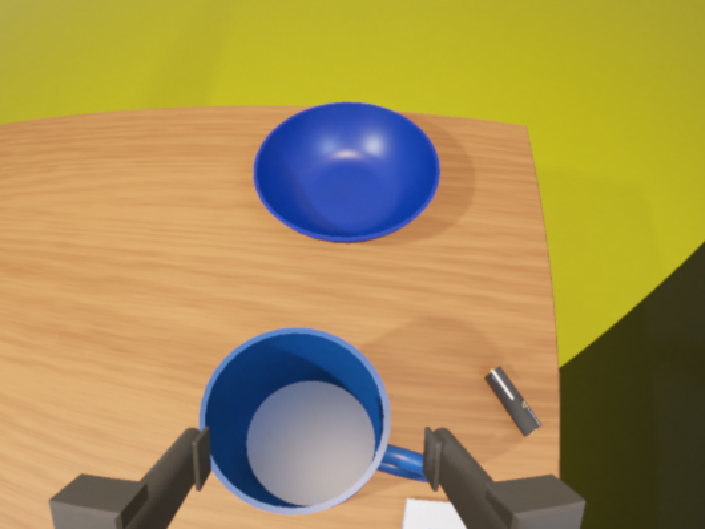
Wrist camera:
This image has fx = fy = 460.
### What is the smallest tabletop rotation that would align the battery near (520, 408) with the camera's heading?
31°

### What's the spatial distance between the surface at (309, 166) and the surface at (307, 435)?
22 centimeters

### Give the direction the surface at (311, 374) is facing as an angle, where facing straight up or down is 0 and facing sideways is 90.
90°

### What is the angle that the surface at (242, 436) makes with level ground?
88°

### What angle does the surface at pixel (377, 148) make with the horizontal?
44°

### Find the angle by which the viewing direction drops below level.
60°

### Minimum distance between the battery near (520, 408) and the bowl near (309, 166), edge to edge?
11 centimeters

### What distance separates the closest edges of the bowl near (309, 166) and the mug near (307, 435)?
8 centimeters

